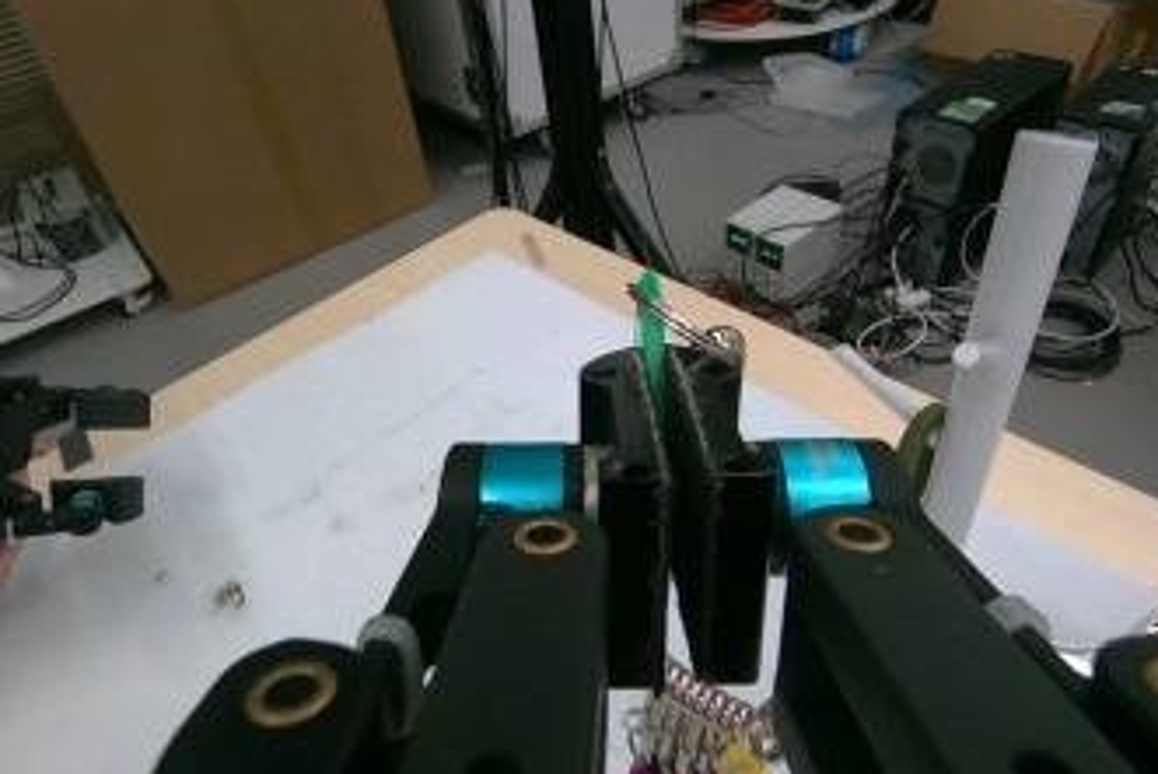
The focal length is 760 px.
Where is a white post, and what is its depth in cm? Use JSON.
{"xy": [1051, 166], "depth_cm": 20.0}
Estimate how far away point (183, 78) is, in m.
1.655
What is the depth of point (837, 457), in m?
0.087
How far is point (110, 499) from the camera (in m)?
0.382
